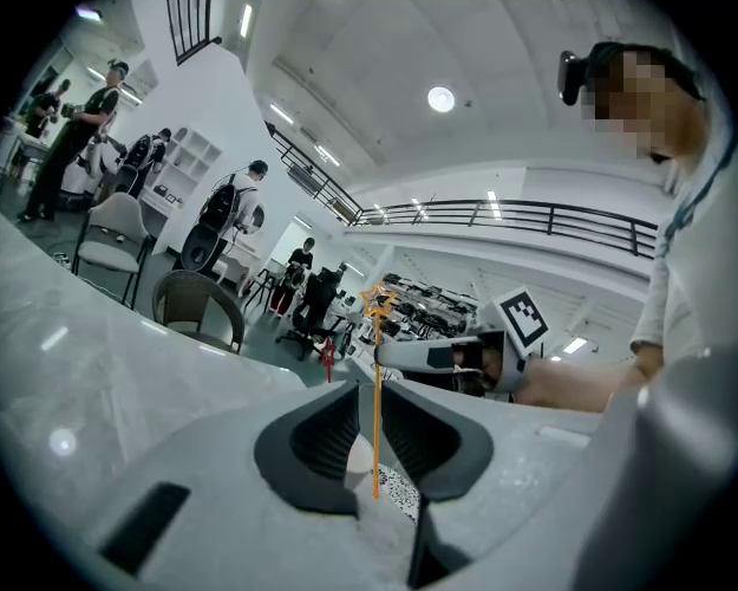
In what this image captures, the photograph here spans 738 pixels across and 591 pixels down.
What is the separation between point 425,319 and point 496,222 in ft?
6.80

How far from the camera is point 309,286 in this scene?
2.21m

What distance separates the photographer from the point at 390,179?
218.12 inches

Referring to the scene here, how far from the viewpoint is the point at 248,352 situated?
1.60 meters

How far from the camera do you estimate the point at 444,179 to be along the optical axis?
4652 millimetres

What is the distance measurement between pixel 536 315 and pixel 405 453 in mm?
192

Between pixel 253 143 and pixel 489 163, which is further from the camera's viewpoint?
pixel 489 163

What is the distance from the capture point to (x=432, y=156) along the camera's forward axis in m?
4.18

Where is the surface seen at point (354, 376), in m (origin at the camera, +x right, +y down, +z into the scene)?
(-0.227, 1.282, 2.682)

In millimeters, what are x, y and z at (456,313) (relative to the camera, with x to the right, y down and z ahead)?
(1175, 249, 2251)

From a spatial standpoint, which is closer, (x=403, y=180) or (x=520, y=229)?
(x=520, y=229)

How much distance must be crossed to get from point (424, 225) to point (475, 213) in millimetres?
970

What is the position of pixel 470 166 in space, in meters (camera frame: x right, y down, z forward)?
(2.603, -3.341, 3.611)

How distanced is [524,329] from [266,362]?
6.697ft

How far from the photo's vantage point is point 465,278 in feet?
12.53

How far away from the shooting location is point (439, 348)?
15.9 cm

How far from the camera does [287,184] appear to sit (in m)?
2.88

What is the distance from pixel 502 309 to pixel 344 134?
7.62 metres

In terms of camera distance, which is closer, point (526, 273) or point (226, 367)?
point (226, 367)

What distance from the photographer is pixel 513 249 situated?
197.0 cm

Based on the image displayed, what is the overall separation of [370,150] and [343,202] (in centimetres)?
226.7

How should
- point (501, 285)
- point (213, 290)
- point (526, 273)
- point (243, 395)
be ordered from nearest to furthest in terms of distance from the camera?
point (243, 395) → point (213, 290) → point (526, 273) → point (501, 285)

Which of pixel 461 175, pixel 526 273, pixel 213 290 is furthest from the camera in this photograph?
pixel 461 175
